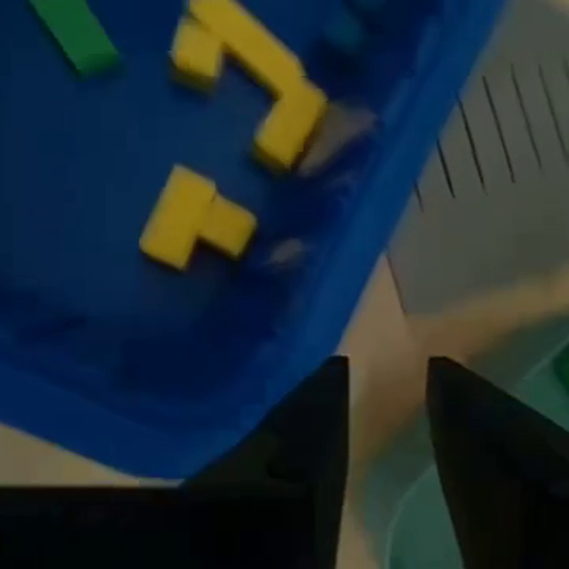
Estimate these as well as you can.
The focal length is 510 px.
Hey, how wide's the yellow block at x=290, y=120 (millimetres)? 32 millimetres
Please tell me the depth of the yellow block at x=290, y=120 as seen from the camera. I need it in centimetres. 36.7 centimetres
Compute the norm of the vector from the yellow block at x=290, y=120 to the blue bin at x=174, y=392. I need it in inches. 9.7 inches
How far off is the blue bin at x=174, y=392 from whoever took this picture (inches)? 7.1 inches
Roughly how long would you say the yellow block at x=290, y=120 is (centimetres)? 6.8 centimetres
